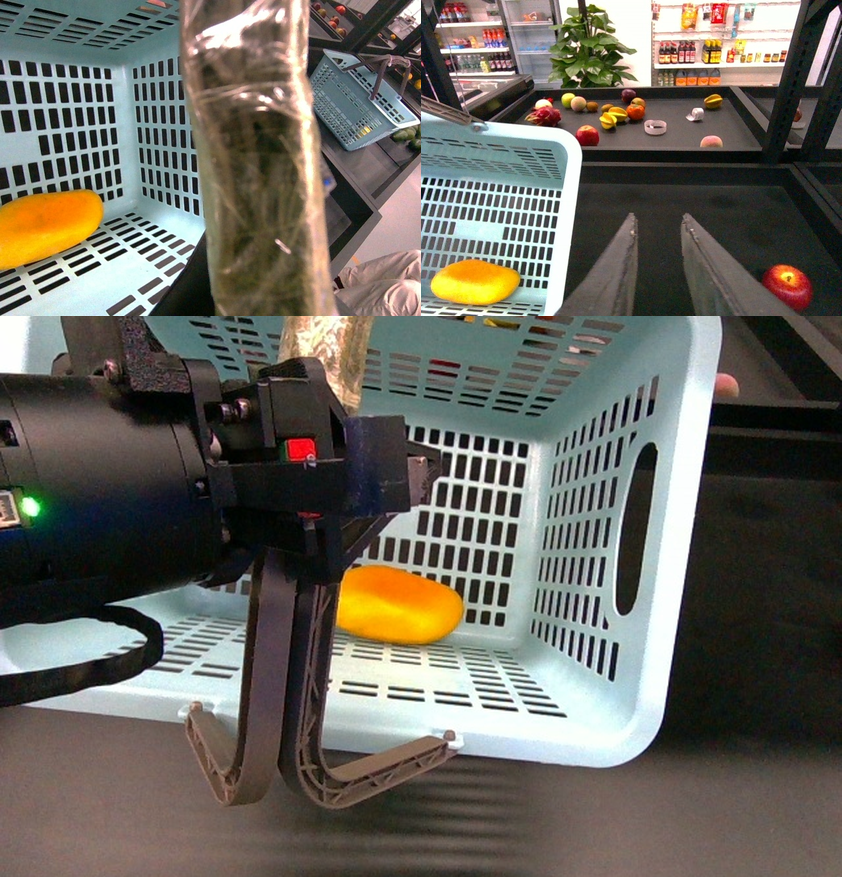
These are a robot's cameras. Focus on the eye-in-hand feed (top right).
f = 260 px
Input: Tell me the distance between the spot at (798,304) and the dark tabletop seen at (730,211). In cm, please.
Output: Approx. 28.3 cm.
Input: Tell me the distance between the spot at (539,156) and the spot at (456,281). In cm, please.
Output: Approx. 22.1 cm.
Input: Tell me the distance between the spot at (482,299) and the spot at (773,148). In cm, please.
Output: Approx. 80.0 cm.
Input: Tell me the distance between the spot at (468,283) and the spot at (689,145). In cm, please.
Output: Approx. 83.3 cm.
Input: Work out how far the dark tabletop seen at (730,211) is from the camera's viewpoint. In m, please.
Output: Approx. 0.716 m.
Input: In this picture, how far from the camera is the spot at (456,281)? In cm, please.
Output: Approx. 37.9 cm.
